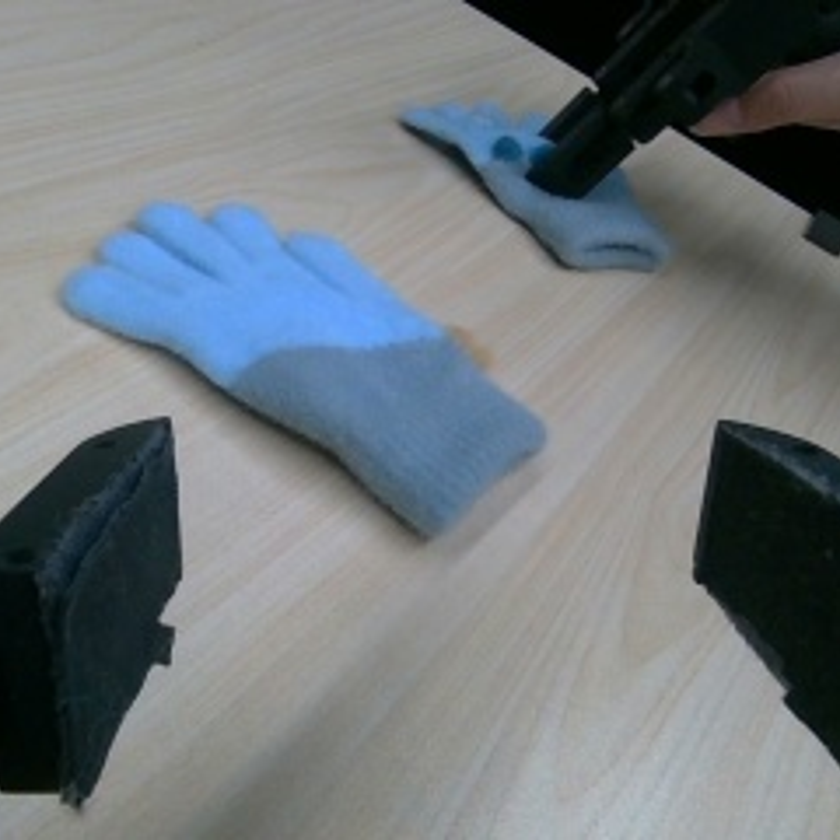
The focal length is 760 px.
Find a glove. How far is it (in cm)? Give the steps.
Pixel: (264, 306)
Opposite edges: (132, 232), (508, 469)
Size in pixels = sqrt((508 - 132)^2 + (469 - 232)^2) = 444 px
Physical size: about 12.9 cm
Depth = focal length * physical size / size in pixels = 760 * 12.9 / 444 = 22.1 cm
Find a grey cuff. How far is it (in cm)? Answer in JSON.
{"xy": [397, 407], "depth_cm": 19.4}
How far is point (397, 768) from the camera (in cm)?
15.0
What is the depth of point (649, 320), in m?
0.30
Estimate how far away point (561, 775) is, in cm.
16.0
